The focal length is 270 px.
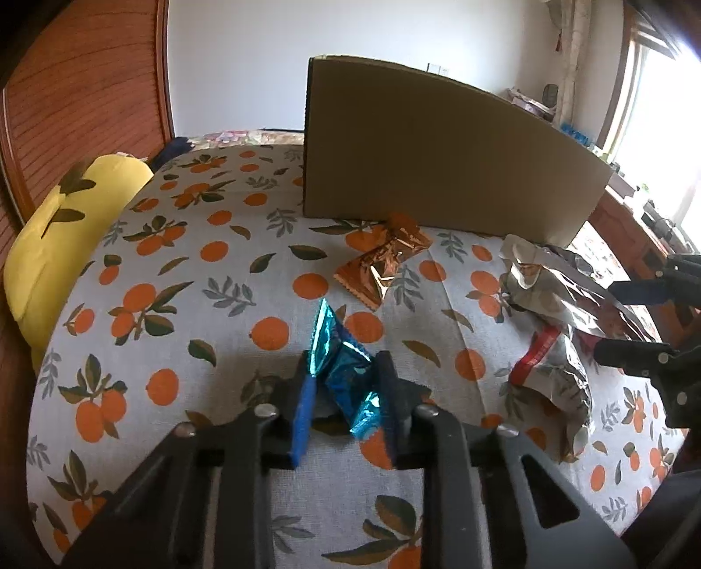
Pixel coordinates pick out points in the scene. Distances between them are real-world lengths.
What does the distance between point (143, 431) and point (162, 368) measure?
3.7cm

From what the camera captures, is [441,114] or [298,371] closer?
[298,371]

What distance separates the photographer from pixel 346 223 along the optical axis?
20.7 centimetres

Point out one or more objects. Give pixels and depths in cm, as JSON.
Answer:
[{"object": "copper foil packet", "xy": [383, 258], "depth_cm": 16.2}, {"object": "orange-print cloth", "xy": [184, 244], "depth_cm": 17.1}, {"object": "crumpled blue foil packet", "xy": [345, 367], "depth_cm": 10.9}]

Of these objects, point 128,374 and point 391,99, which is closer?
point 128,374

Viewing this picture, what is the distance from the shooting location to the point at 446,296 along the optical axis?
0.563 feet

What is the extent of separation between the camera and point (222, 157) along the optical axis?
271mm

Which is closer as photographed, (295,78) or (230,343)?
(230,343)

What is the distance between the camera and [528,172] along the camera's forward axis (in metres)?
0.169

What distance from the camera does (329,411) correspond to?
0.380 ft

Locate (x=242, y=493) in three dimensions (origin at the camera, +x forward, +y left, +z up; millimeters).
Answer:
(44, 24, -46)

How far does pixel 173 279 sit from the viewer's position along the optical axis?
15.1 centimetres

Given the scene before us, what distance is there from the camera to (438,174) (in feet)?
0.579

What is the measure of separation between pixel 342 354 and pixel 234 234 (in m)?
0.130

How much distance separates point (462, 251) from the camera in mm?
206

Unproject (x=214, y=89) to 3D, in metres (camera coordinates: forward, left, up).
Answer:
(1.305, 0.946, 1.410)

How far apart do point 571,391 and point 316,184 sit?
214 mm

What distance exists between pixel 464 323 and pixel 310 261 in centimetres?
10.8
